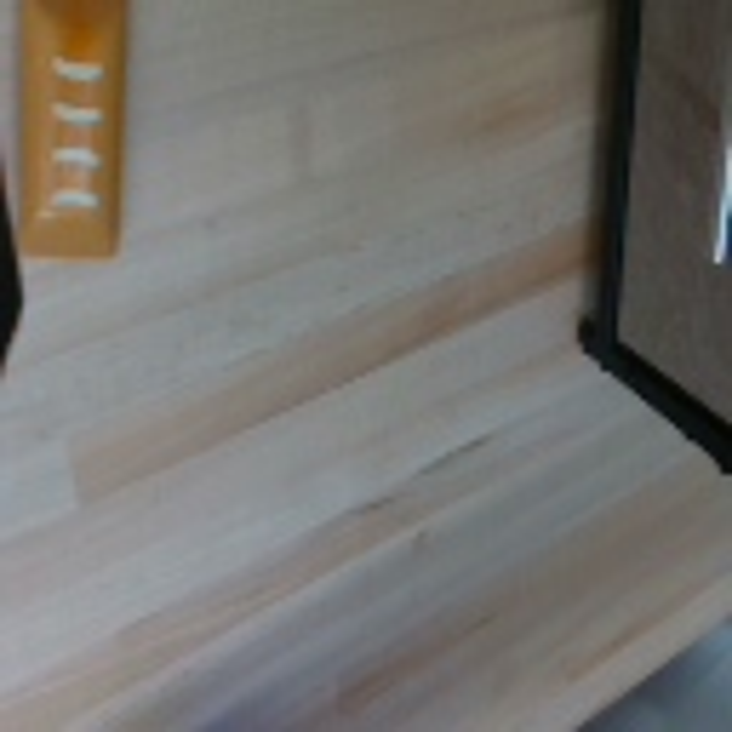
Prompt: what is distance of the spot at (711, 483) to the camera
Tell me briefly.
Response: Along the camera's viewing axis, the spot at (711, 483) is 69.6 cm out.

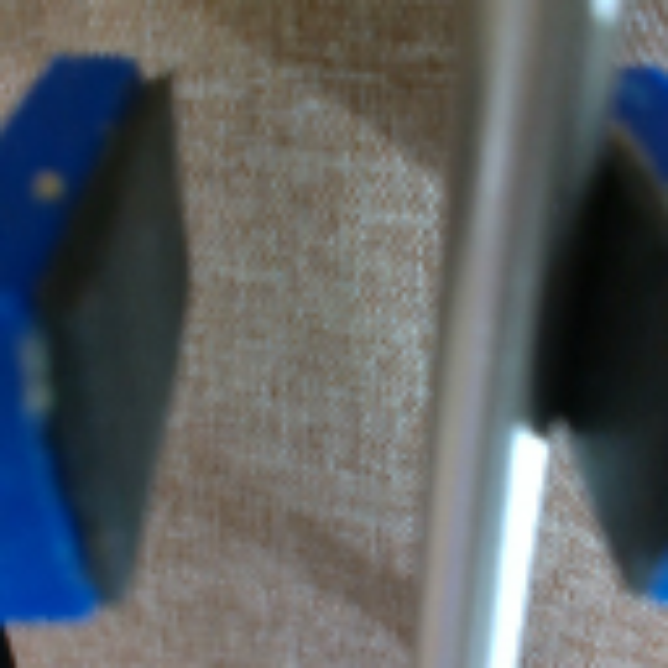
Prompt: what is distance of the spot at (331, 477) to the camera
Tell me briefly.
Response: Along the camera's viewing axis, the spot at (331, 477) is 10.2 cm out.

